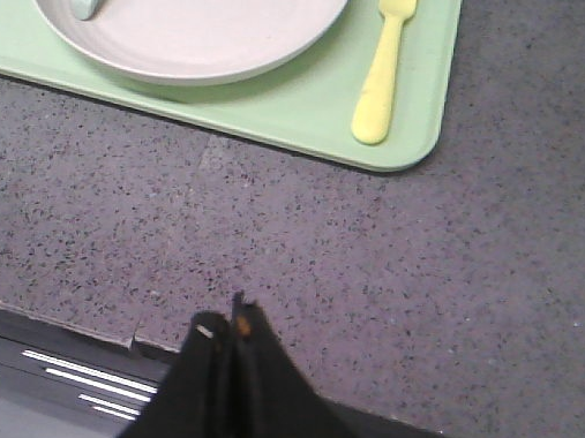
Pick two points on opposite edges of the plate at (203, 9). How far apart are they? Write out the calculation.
Real size ≈ 19.3 cm
Opposite edges: (39, 10), (342, 10)
Size in the image = 342 - 39 = 303 px
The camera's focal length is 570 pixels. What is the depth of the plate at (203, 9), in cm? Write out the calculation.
Depth = focal length × real size / size in the image = 570 × 19.3 / 303 = 36.3 cm
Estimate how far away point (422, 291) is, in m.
0.30
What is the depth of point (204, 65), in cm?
37.5
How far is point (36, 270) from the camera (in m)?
0.31
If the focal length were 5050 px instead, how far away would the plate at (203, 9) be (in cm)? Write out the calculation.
Depth = focal length × real size / size in the image = 5050 × 19.3 / 303 = 321.7 cm
